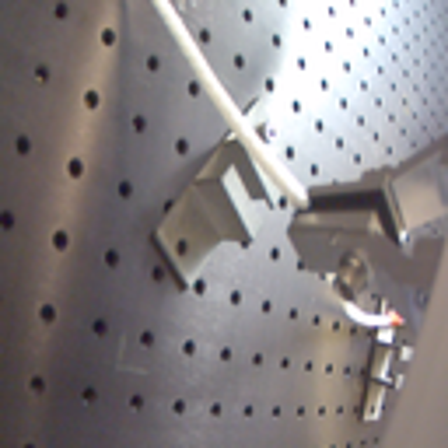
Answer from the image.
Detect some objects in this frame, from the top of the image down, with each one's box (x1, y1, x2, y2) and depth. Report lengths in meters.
- metal bracket: [154, 140, 276, 287], 0.173 m
- metal bracket: [360, 329, 413, 420], 0.300 m

